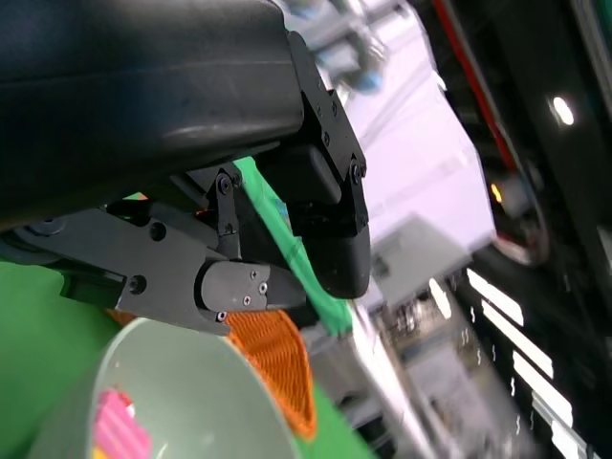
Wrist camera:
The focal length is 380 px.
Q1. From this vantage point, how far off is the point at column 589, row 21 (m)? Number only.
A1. 2.83

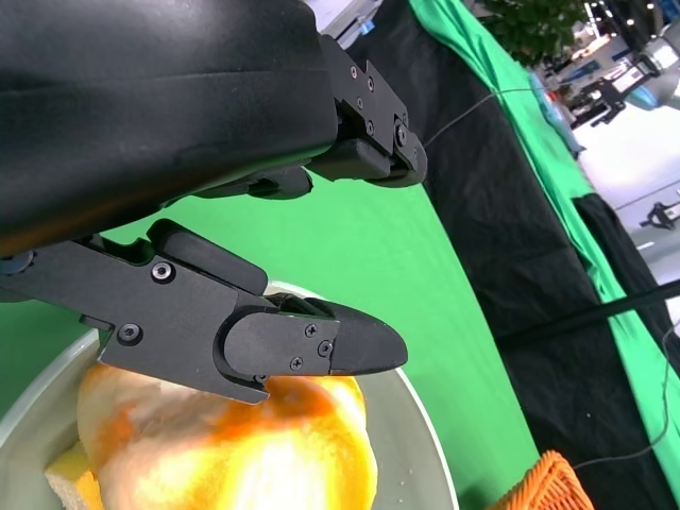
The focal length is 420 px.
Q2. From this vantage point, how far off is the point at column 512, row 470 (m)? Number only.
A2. 0.43

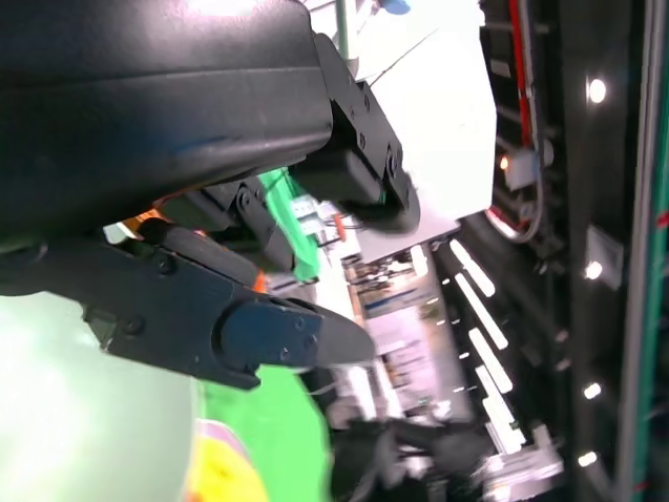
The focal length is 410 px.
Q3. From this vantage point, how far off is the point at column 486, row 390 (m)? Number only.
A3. 5.96

